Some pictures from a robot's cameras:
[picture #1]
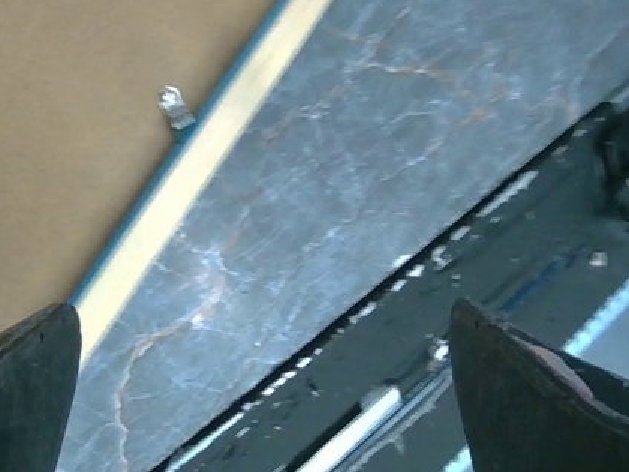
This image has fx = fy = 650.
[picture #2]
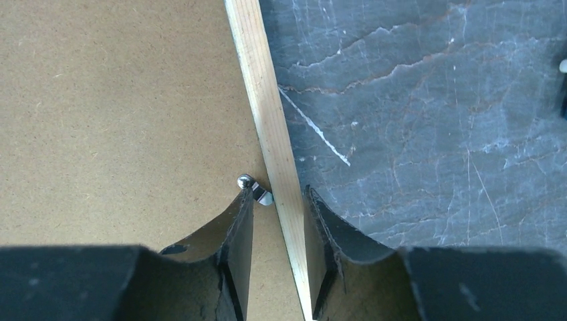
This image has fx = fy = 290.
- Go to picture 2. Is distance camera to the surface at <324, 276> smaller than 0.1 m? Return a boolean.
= True
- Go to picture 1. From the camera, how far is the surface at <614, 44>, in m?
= 0.385
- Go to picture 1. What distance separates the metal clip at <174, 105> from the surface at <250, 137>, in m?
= 0.036
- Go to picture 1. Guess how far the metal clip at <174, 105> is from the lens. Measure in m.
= 0.245
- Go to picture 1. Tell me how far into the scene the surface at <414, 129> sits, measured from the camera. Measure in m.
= 0.313
